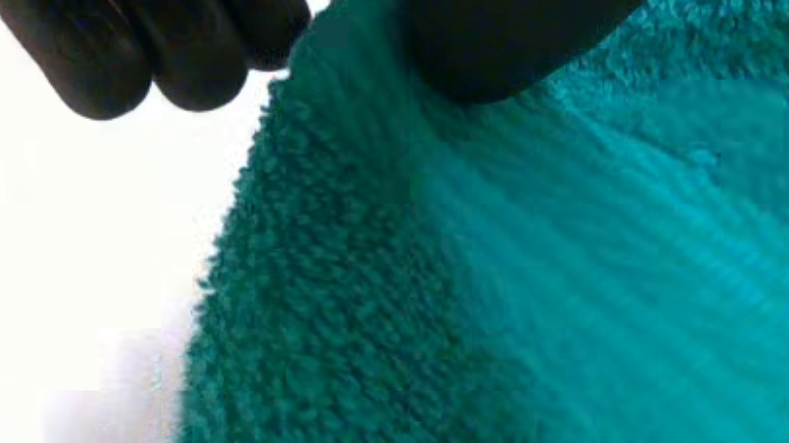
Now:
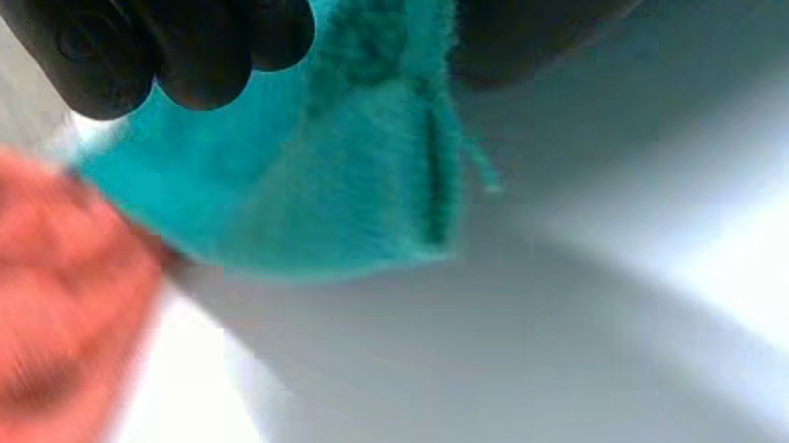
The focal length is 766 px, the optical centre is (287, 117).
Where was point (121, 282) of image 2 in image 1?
out of view
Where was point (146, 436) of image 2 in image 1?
out of view
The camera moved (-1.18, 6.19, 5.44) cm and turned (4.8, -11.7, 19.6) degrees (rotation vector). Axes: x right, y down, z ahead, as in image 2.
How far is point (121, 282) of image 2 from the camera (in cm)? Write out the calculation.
Match in image 1: out of view, so can't triangulate
Depth by eye: about 29.3 cm
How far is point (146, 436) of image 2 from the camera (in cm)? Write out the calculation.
Match in image 1: out of view, so can't triangulate
Depth by eye: about 23.7 cm
